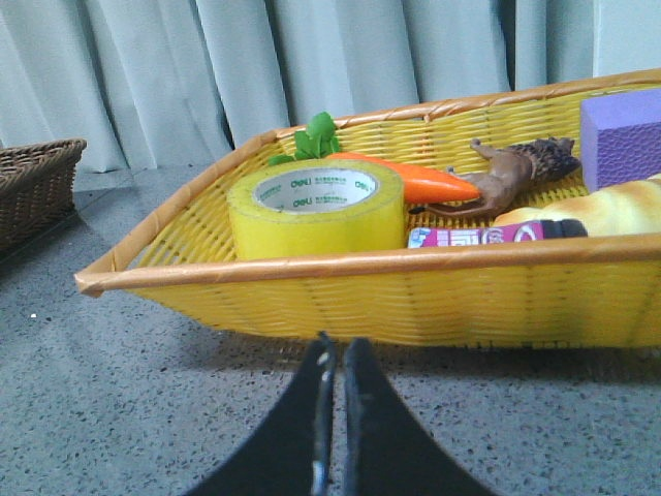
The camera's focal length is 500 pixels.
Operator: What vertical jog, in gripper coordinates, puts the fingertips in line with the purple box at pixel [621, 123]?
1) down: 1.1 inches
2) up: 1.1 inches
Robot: 2
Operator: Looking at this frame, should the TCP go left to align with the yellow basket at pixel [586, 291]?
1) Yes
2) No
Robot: 2
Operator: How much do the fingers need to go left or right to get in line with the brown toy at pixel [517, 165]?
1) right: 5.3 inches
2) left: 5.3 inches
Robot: 1
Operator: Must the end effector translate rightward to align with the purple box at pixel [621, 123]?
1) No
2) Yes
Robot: 2
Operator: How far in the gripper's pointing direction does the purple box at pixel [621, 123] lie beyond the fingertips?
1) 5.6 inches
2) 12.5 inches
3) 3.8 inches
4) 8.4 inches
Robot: 4
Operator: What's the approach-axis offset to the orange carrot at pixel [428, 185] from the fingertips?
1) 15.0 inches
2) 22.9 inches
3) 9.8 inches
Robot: 3
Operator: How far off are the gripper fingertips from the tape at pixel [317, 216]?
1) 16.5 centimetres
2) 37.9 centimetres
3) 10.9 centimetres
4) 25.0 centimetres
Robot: 1
